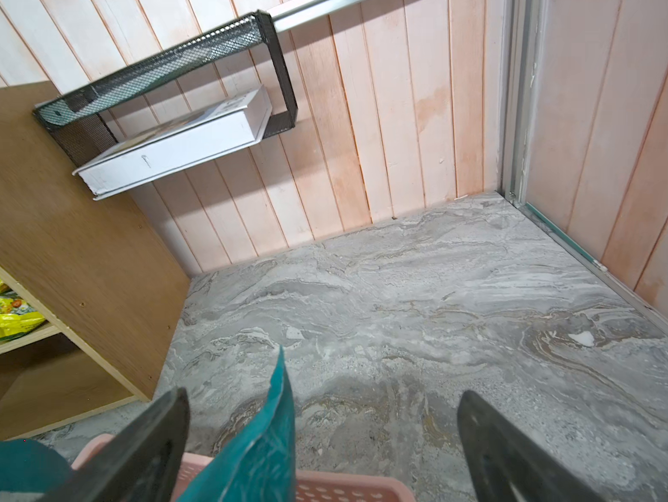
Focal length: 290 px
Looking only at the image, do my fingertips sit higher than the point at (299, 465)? yes
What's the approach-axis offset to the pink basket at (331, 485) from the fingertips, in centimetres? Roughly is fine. ~6 centimetres
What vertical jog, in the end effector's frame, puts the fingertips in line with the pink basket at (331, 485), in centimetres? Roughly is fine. down 17 centimetres
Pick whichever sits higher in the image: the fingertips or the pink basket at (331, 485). the fingertips
